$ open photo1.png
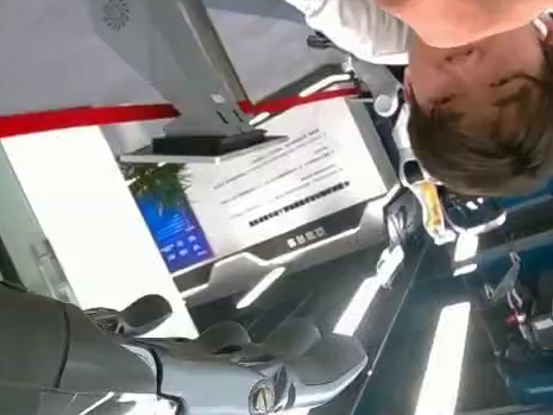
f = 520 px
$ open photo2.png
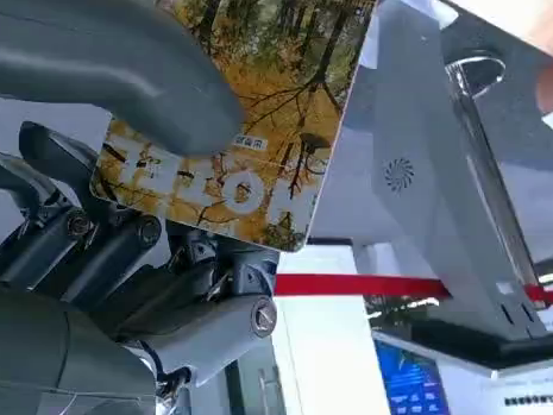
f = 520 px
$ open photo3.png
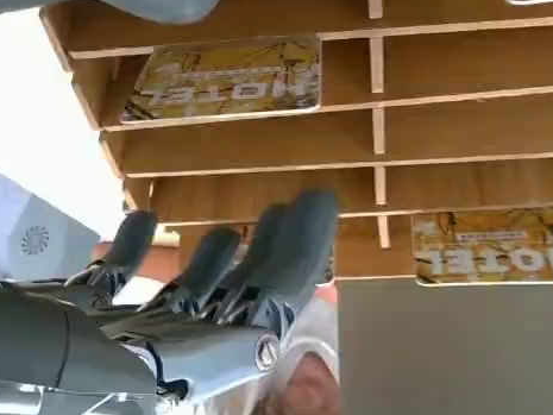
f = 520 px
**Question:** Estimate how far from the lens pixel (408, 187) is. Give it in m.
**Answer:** It's about 0.2 m away.

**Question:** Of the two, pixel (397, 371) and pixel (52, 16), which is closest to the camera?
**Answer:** Should be pixel (52, 16).

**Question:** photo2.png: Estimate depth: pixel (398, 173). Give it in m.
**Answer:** About 1.4 m.

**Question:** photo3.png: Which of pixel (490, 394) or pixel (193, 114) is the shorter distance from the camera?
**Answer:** Pixel (193, 114) is nearer.

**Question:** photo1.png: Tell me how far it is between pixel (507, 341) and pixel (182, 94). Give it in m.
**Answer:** Roughly 1.7 m in a straight line.

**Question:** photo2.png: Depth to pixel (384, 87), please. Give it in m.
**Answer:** Close to 1.5 m.

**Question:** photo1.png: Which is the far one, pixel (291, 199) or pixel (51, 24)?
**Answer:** Pixel (291, 199) is further.

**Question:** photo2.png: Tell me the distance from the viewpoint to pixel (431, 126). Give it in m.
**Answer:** Pixel (431, 126) sits about 1.4 m away.

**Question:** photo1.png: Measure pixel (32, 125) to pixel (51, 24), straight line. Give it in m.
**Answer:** Somewhere around 1.6 m.

